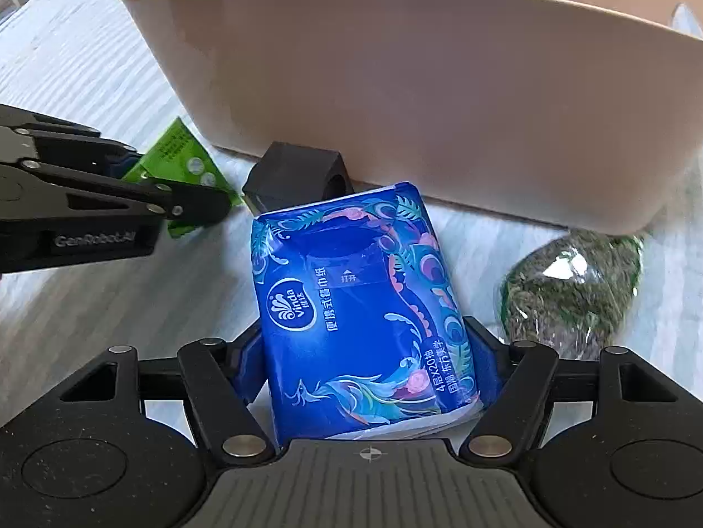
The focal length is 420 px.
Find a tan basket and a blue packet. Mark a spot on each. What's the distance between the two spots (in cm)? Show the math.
Tan basket: pixel (488, 49), depth ≈ 11.5 cm
Blue packet: pixel (367, 347), depth ≈ 11.0 cm
Difference in the image plane ≈ 9.3 cm
Depth difference = 11.5 - 11.0 = 0.5 cm
Distance = sqrt(difference in the image plane^2 + depth difference^2) = sqrt(9.3^2 + 0.5^2) = 9.3 cm
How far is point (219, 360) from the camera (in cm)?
9.5
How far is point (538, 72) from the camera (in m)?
0.115
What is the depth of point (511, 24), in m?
0.104
